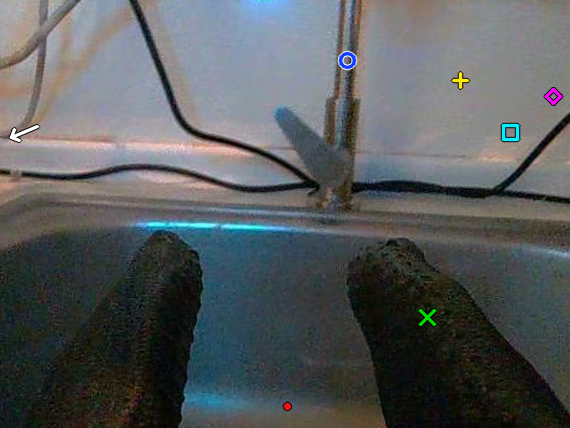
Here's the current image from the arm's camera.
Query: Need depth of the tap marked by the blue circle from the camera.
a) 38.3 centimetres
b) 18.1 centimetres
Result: a
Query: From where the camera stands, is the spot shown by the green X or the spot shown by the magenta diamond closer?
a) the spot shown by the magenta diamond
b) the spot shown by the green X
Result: b
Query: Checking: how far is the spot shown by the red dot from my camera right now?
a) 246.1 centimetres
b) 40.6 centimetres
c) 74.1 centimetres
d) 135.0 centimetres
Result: b
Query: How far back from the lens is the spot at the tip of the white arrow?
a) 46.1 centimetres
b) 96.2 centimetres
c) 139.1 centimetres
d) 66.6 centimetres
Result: a
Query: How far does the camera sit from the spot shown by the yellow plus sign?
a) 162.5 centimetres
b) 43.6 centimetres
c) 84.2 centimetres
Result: b
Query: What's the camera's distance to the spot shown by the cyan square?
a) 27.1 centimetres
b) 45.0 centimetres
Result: b
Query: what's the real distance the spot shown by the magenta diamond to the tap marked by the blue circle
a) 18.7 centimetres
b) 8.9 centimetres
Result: a
